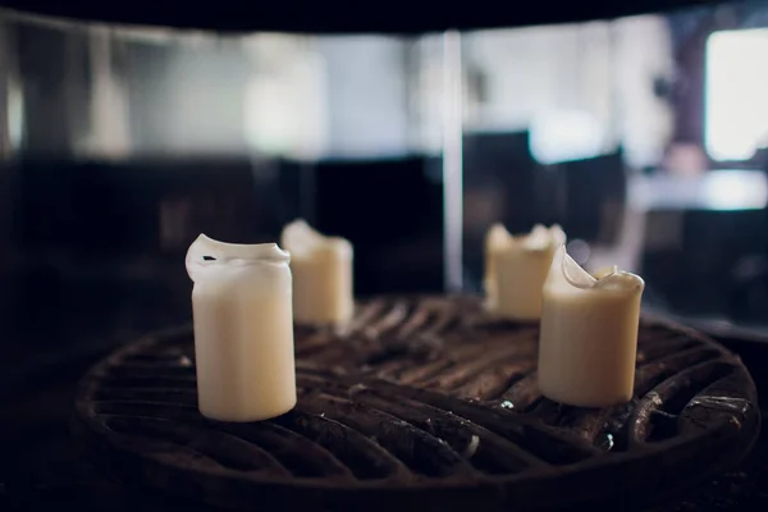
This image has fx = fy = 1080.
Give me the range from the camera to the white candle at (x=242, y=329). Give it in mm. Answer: 728 mm
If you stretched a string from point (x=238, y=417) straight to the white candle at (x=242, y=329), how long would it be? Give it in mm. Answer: 60 mm
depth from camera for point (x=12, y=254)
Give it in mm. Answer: 1034 mm
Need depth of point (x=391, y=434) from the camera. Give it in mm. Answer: 719 mm
